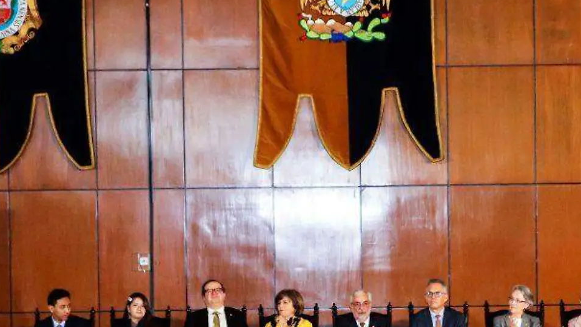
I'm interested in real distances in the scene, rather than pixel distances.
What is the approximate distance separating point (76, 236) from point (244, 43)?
2261mm

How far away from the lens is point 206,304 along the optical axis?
32.7 ft

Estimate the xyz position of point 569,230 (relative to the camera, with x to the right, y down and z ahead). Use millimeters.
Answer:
(2487, 599, 10586)

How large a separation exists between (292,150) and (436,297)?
2.18 m

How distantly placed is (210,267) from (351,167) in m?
1.54

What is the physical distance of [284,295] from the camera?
30.1ft

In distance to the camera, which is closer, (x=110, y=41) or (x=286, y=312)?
(x=286, y=312)

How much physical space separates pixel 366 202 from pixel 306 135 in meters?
0.80

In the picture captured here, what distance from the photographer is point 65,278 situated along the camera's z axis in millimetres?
10643

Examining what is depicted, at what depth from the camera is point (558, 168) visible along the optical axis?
10621 mm

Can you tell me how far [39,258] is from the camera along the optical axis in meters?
10.7

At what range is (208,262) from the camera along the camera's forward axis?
10.7 m

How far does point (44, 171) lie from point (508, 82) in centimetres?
418

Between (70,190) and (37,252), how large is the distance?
0.61 metres

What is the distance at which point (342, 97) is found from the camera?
34.7 feet

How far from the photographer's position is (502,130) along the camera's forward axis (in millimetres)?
10630

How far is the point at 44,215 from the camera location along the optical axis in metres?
10.7

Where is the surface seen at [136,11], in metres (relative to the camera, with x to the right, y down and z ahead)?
(-1.36, -1.34, 10.72)

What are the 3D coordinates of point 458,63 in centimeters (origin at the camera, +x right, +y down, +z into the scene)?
(150, -89, 1063)
